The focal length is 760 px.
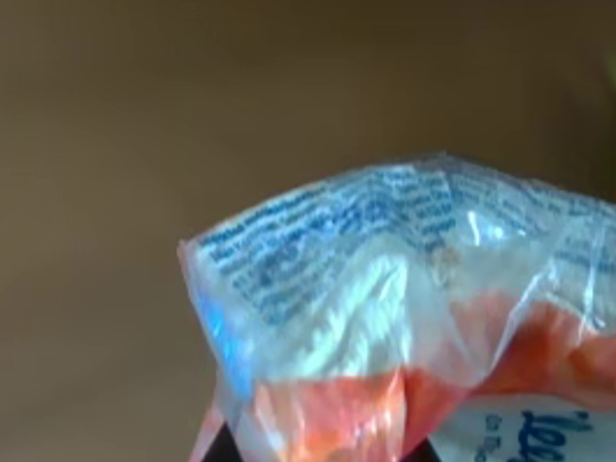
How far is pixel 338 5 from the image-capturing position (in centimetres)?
39.5

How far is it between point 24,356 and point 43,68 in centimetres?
12.1

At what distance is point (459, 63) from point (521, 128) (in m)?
0.051

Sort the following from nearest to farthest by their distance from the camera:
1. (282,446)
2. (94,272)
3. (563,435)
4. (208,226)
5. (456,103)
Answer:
(282,446)
(563,435)
(94,272)
(208,226)
(456,103)

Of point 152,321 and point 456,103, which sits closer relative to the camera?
point 152,321

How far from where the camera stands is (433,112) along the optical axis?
1.308ft

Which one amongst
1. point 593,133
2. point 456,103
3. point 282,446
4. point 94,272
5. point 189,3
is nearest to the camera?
point 282,446

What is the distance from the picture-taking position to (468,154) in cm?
39.8

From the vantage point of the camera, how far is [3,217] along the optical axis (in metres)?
0.298

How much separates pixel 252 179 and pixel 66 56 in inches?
3.85

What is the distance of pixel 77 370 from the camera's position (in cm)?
29.3

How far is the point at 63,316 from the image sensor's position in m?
0.296

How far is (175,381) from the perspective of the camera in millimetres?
305

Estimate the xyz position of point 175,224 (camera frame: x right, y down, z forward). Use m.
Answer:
(-0.056, -0.003, 0.324)

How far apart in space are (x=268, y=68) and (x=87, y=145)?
0.098 meters

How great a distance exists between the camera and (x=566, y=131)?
0.434 meters

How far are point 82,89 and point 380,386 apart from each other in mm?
276

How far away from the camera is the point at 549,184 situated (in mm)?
415

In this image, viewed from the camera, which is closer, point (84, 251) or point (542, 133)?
point (84, 251)

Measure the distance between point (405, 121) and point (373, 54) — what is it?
0.041 metres

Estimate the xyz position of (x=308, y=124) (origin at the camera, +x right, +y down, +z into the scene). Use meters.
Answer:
(0.000, -0.052, 0.365)

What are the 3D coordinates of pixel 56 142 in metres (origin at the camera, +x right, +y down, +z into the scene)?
(-0.104, -0.037, 0.314)

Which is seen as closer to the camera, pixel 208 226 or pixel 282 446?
pixel 282 446
